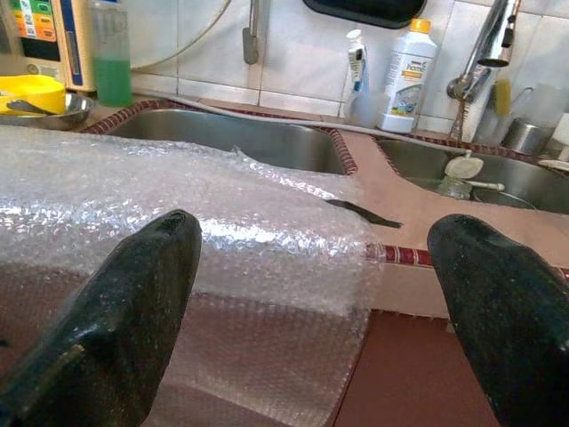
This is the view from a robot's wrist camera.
The point at (x=232, y=95) is how far from the camera? In cm, please. Round it. Just the number.
83
From the viewpoint of this shot, is the point at (x=243, y=269) under 17 cm away? (yes/no)
No
How far apart, point to point, are the point at (x=232, y=95) and the point at (x=532, y=406)? In cm, please. Round it. Just the number.
84
dist the point at (x=243, y=269) to the point at (x=404, y=26)? In cm, please. Round it. Just the number.
67
The point at (x=404, y=26) — depth? In cm, please. Round it. Just the number.
75
How far away does the point at (x=532, y=406) sit from the point where this was shot? In cm, please. Round it. Just the number.
6
Can you see whether the point at (x=444, y=138) or the point at (x=464, y=334) is farther from the camera?
point at (x=444, y=138)
How far is the point at (x=436, y=102) from where the picture was taken? In cm, please. Round it. Just the number.
83
